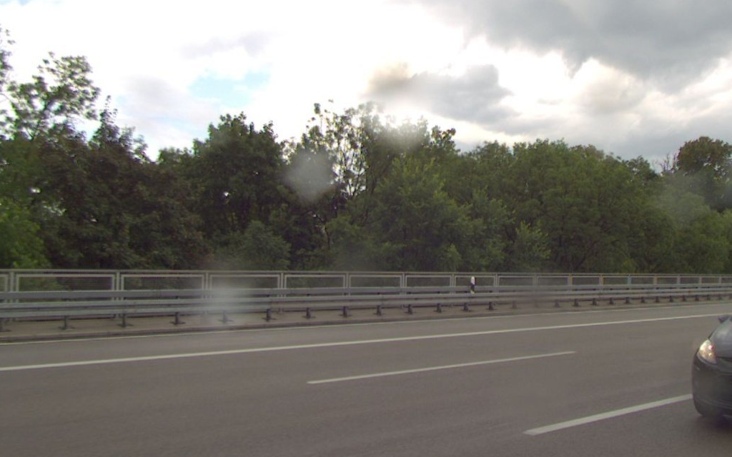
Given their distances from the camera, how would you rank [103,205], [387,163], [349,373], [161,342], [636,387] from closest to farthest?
[636,387]
[349,373]
[161,342]
[103,205]
[387,163]

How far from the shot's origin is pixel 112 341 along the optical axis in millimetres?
14296

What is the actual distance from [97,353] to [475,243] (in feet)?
84.0

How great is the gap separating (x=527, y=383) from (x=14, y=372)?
7087 millimetres

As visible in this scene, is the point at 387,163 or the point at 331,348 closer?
the point at 331,348

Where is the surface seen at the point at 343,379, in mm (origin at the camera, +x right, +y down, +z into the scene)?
(-292, 1946, 9380)

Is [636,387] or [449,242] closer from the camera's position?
[636,387]

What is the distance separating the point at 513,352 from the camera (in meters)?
12.8

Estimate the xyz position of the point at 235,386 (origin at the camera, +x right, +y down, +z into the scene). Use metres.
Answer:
(-1.64, 1.92, 8.93)

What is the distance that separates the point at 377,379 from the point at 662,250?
34.8 m

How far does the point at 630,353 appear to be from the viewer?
12.6 meters

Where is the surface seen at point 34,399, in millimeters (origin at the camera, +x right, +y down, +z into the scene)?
(-3702, 1849, 7969)

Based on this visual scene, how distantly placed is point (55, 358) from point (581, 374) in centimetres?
835

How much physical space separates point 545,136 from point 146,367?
4167cm

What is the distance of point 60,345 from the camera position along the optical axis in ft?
44.9

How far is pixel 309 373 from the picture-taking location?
9.98 m

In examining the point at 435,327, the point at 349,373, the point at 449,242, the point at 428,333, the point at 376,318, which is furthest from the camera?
the point at 449,242

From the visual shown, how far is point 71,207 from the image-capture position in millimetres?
28588

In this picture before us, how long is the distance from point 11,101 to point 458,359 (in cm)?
2527

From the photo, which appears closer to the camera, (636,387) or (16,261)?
(636,387)

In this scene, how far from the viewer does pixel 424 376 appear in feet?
32.2

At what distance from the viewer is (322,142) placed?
130ft

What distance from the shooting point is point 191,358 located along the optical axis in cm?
1181
